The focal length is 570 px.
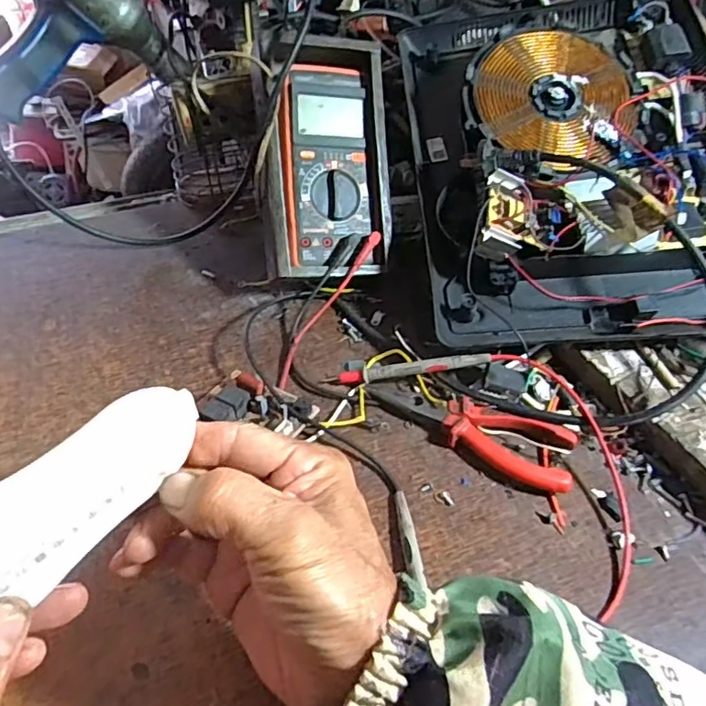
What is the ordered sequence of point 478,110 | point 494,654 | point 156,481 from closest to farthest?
point 494,654 < point 156,481 < point 478,110

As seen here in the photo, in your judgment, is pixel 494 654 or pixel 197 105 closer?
pixel 494 654

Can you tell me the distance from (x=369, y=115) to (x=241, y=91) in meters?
0.120

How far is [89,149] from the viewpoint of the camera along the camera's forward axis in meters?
1.836

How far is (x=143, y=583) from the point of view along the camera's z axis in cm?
33.4

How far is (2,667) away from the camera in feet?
0.637

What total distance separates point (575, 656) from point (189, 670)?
19.2 cm

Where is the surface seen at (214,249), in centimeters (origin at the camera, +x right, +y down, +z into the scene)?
(-13.7, -10.3, 55.6)

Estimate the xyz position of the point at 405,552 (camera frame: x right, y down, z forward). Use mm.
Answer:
(31, 115, 343)

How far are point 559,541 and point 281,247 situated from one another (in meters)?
0.291

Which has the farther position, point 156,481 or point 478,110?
point 478,110

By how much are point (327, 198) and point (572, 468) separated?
0.288 m

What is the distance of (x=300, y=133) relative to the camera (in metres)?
0.474

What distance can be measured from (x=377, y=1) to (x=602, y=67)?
30.0 centimetres

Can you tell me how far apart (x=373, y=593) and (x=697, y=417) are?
0.290 metres

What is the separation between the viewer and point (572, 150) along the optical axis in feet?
1.590

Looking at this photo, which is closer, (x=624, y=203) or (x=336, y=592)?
(x=336, y=592)

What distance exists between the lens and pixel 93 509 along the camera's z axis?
0.213 meters

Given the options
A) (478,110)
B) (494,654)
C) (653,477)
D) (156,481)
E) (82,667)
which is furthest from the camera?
(478,110)

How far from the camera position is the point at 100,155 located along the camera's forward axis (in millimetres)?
1854

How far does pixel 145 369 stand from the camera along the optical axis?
44.3cm

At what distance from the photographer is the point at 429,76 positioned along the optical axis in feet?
1.845

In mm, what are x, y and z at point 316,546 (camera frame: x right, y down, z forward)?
(-14, 72, 221)
